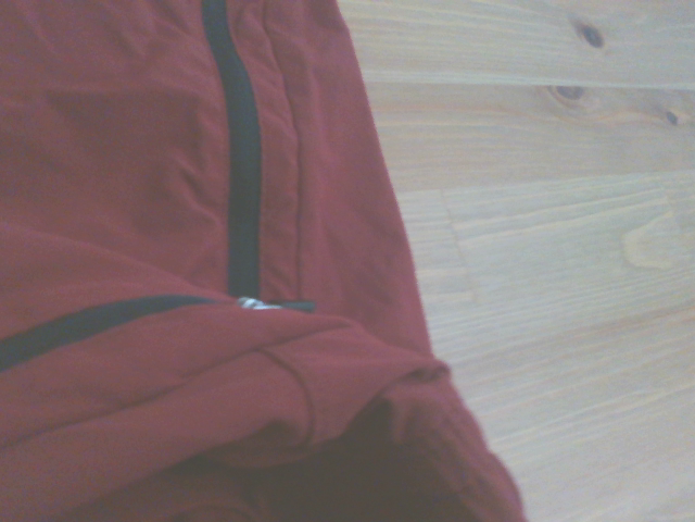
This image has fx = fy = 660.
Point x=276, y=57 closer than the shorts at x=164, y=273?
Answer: No.
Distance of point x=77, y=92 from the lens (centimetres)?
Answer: 19.5
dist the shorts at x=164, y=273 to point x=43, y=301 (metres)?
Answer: 0.034
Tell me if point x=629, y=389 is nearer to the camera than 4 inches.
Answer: No.
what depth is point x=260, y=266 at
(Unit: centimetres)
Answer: 20.8
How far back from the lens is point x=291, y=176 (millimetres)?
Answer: 219
